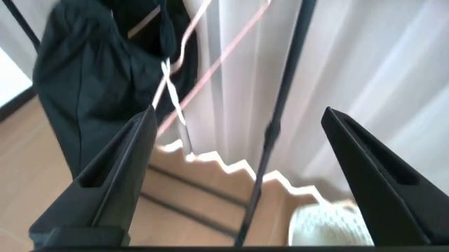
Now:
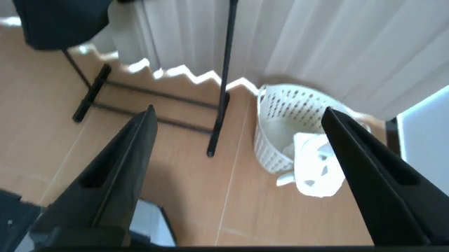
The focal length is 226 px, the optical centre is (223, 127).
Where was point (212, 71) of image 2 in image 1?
[245, 161]
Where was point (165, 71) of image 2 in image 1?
[196, 156]
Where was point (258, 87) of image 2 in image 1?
[294, 186]
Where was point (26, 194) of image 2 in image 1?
out of view
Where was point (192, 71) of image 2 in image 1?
[224, 158]
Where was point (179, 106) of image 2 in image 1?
[207, 198]
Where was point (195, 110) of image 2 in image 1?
[222, 204]
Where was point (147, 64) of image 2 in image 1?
[181, 146]
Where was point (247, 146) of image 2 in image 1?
out of view
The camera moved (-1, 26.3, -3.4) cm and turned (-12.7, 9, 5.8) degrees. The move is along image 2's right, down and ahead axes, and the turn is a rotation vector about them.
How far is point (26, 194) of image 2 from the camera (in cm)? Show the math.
In image 1: out of view, so can't triangulate
Depth by eye ~ 104.2 cm
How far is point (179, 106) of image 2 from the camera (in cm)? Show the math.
In image 1: (207, 198)
Lens distortion: small
Corrected for the turn = (207, 198) rotated by (12.7, -9, -5.8) degrees = (177, 150)
Disparity in y = 150 - 106 = 44 px
Pixels from centre = 150 - 127 = 23 px
Depth = (focal length * move down - pixels from centre * move ahead) / disparity = (226 * 26.3 - 23 * (-3.4)) / 44 = (5943.8 - (-78.2)) / 44 = 6022 / 44 = 136.9 cm
